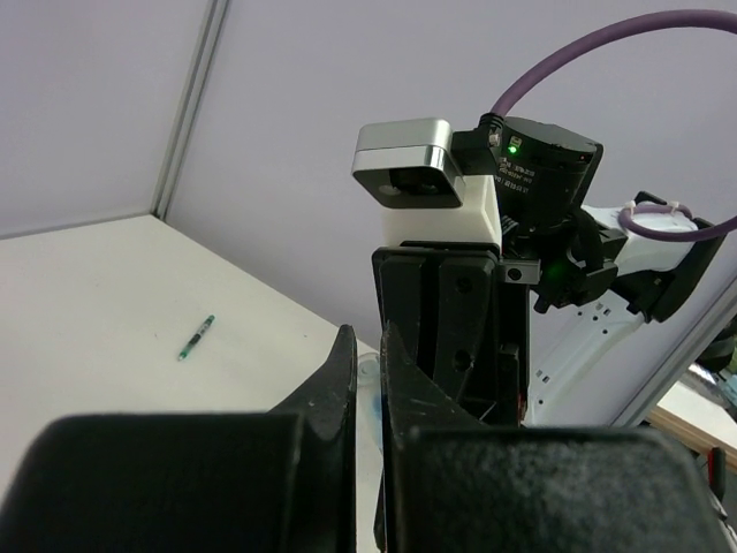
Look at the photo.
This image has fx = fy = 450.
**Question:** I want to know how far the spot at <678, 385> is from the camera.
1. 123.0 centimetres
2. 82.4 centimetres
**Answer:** 1. 123.0 centimetres

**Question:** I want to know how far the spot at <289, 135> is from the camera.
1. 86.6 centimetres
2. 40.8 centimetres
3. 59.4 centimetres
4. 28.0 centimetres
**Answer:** 1. 86.6 centimetres

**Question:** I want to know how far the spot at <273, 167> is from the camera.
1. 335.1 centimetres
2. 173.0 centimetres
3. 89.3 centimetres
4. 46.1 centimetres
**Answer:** 3. 89.3 centimetres

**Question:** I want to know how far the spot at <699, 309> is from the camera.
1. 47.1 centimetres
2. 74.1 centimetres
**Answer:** 2. 74.1 centimetres

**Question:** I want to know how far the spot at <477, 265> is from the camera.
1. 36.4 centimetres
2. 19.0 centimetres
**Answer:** 2. 19.0 centimetres

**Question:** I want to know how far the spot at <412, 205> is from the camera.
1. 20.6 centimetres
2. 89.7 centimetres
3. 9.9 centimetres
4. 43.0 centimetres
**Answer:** 1. 20.6 centimetres

